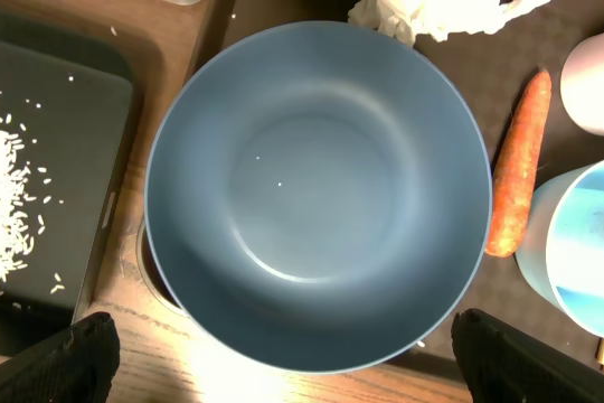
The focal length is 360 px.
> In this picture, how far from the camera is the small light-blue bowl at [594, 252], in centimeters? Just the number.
21.6
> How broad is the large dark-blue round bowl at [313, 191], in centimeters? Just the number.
20.1
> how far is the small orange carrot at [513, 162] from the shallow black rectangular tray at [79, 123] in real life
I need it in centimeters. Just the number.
29.2
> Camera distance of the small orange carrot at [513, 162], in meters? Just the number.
0.245
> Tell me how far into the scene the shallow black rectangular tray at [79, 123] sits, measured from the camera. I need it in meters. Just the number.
0.238
